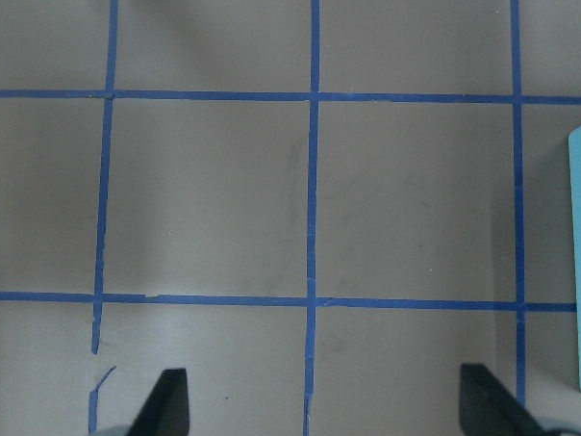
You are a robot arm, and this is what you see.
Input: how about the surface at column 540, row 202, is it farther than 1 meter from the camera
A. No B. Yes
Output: A.
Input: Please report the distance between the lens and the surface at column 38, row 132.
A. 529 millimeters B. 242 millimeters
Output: A.
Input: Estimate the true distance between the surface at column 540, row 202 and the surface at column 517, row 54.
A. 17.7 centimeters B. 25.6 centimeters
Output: A.
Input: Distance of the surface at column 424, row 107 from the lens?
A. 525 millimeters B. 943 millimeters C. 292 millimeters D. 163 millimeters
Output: A.
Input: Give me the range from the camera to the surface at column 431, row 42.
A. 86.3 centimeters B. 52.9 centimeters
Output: B.
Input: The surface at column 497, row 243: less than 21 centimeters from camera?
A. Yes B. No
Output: B.
